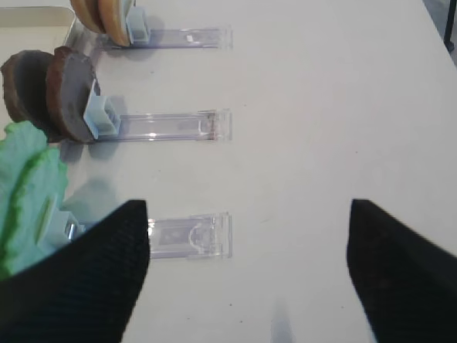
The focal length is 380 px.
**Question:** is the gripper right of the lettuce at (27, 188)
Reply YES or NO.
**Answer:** YES

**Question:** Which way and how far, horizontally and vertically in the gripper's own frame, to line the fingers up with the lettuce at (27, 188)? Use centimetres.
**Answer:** left 12.8 cm and down 3.6 cm

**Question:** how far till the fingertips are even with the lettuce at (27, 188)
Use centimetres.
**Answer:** 9.3 cm

